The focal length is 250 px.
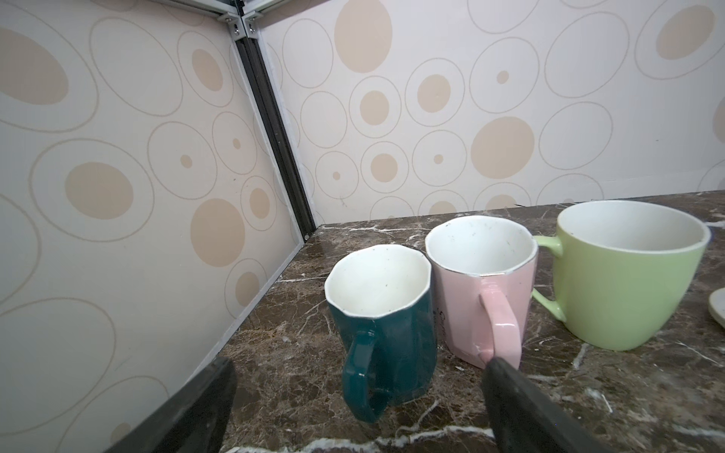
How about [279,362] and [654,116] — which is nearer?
[279,362]

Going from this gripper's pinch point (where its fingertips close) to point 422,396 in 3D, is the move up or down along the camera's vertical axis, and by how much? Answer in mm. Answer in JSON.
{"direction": "down", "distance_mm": 87}

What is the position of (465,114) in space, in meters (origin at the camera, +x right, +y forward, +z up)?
(0.194, 0.462, 0.192)

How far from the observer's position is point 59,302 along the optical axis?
24.1 cm

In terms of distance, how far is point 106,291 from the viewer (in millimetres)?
274

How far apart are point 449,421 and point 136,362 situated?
1.125 ft

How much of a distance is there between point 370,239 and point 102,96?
402mm

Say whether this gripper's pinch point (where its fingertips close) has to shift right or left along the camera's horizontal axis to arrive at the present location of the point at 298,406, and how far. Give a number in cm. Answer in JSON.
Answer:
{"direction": "left", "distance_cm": 5.7}

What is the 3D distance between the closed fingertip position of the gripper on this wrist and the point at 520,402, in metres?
0.05

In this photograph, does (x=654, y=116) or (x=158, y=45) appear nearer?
(x=158, y=45)

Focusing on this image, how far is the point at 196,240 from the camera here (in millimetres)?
378

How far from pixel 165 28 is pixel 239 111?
14.3 cm

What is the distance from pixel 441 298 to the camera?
20.5 centimetres

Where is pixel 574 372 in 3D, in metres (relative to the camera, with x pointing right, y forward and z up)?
(0.182, 0.214, -0.115)

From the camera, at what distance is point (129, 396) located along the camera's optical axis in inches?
11.10

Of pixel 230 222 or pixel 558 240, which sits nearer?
pixel 558 240

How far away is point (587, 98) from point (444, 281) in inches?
17.40

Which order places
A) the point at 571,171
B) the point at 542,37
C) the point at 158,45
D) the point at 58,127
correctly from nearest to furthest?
the point at 58,127 < the point at 158,45 < the point at 542,37 < the point at 571,171

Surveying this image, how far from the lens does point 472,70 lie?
1.414 feet

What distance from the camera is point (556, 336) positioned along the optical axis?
24.3 centimetres

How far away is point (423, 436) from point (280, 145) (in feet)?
1.70

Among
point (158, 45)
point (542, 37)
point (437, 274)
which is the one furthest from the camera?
point (542, 37)

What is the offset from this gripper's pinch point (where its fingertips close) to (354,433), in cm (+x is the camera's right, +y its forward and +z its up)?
(-0.3, 11.7, -11.0)

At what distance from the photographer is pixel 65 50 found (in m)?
0.26

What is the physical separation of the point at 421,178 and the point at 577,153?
26.9cm

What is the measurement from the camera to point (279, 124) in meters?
0.53

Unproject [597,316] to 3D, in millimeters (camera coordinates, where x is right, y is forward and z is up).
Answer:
(196, 208, -69)
